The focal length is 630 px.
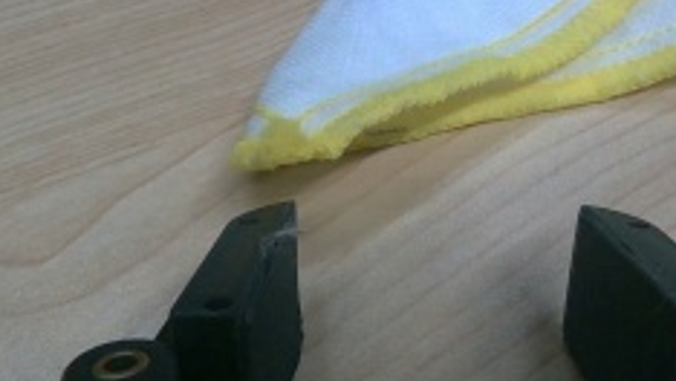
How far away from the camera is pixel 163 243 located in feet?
0.39

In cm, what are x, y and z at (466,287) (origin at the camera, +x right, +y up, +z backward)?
(2.3, -1.7, -11.0)

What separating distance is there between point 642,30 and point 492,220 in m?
0.06

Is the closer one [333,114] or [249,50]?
[333,114]

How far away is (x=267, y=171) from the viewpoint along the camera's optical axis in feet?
0.41

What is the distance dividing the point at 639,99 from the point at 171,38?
0.342ft

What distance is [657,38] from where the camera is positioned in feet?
0.43

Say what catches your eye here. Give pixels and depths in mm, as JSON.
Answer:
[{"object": "cloth", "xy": [573, 21], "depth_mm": 133}]

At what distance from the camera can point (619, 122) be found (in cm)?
12.9

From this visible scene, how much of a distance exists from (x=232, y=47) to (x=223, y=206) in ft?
0.14

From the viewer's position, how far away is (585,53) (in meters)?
0.13

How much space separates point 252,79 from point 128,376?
0.283 ft

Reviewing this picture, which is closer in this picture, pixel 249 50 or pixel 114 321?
pixel 114 321

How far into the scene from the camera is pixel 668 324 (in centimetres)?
6.7

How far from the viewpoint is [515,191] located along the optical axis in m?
0.12

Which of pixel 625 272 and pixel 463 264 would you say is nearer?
pixel 625 272

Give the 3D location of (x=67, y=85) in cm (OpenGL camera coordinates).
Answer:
(-5.8, 2.3, -14.1)

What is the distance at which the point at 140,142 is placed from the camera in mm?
132
